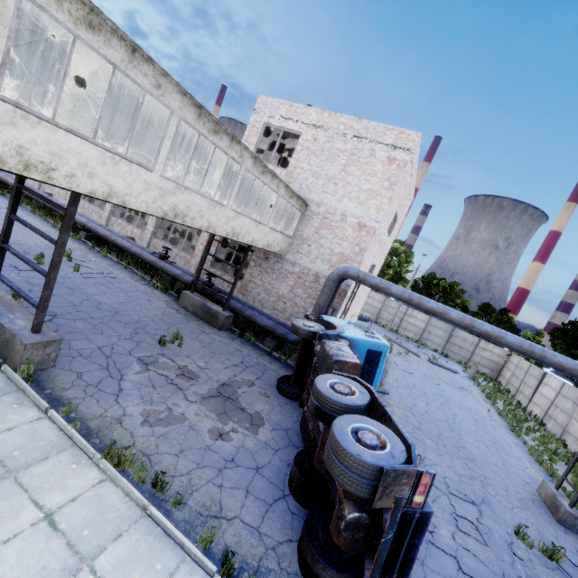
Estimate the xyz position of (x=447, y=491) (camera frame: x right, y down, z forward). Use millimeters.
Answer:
(5039, 6446, 9188)

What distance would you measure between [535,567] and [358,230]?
42.6 feet

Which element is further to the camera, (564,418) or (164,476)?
(564,418)

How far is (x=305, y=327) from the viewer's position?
10.3 metres

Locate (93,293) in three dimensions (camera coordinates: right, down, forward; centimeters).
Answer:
(-834, 21, 1233)

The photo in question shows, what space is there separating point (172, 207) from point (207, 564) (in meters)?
7.73

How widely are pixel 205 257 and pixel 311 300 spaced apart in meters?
6.02

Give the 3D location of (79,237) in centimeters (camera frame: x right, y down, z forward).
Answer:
(-1358, -331, 1877)

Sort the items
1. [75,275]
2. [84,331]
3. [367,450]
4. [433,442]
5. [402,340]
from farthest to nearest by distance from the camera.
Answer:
[402,340]
[75,275]
[433,442]
[84,331]
[367,450]

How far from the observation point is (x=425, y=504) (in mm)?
4656

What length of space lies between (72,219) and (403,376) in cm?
1976

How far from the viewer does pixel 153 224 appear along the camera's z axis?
776 inches

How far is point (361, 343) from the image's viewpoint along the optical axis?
10328 mm

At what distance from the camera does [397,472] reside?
431 cm

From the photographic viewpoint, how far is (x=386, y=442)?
4.96 m

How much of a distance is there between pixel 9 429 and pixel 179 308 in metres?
9.45

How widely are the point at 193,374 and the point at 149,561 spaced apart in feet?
17.8

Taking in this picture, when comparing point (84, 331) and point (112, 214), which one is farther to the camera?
point (112, 214)

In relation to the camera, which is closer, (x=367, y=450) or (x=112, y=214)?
(x=367, y=450)

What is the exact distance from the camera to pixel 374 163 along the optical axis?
1466 centimetres

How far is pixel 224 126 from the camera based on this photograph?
8430 millimetres

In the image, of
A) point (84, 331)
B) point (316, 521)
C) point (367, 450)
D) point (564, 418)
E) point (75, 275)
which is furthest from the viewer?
point (564, 418)

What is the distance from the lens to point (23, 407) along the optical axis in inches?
235
